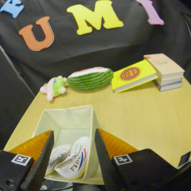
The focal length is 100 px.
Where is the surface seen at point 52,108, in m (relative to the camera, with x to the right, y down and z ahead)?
(-0.261, 0.094, 0.603)

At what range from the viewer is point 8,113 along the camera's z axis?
777mm

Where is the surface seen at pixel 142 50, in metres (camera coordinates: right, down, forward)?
(0.384, -0.381, 0.672)

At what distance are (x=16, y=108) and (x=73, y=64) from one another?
2.681 ft

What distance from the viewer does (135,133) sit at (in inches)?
15.39

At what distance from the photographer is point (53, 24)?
1.693 ft

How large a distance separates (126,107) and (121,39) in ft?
1.739

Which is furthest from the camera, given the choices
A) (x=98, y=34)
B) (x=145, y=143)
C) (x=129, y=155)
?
(x=98, y=34)

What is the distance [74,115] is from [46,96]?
0.477 meters

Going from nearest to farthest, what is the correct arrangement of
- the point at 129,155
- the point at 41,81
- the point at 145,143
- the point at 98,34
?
the point at 129,155
the point at 145,143
the point at 98,34
the point at 41,81

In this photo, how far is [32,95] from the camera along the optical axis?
1031 millimetres

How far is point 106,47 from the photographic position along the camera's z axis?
671mm

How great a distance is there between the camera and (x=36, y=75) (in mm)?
833

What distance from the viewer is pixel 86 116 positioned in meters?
0.357

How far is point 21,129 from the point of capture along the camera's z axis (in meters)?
0.496

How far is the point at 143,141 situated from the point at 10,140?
0.737 meters

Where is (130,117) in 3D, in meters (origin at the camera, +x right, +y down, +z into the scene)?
(0.167, 0.118, 0.458)

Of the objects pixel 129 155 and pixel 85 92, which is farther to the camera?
pixel 85 92

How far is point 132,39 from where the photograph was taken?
0.610 m

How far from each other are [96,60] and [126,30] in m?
0.358

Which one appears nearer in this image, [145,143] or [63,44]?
[145,143]

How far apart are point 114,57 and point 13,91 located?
1027mm

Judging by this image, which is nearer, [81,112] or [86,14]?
[81,112]
